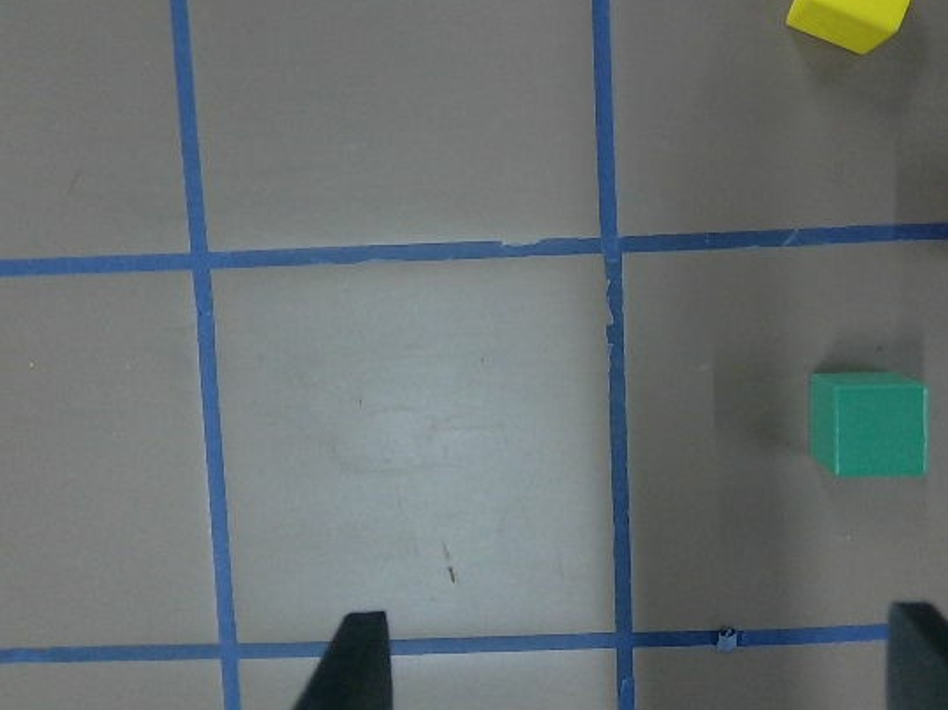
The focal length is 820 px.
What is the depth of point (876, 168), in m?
0.465
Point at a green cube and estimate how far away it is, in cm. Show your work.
Location: (867, 416)
Endpoints: (811, 424), (927, 424)
Size in the image = 927 − 811 = 116 px
Actual size ≈ 6.1 cm
Depth = focal length × actual size ÷ size in the image = 820 × 6.1 ÷ 116 = 43.1 cm
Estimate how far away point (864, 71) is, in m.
0.460
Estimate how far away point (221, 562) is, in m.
0.492
